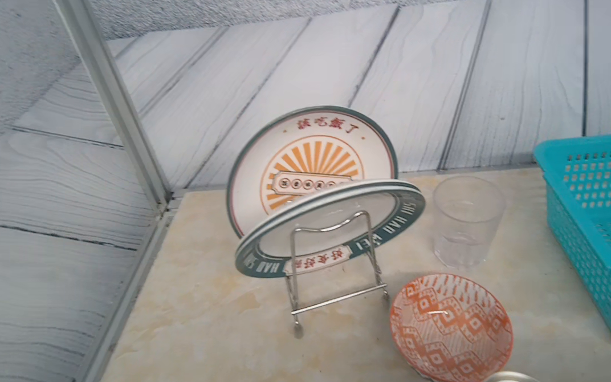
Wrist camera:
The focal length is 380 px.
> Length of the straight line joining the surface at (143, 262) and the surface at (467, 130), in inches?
Close to 20.8 inches.
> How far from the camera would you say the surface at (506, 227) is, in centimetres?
Its depth is about 52.0 centimetres.
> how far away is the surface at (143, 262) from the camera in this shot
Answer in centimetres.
That's 55.6 centimetres.
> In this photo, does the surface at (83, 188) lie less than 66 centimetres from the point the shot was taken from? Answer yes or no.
Yes.
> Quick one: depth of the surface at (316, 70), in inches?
Maybe 22.2 inches.
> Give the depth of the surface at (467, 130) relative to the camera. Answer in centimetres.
60.6 centimetres from the camera.
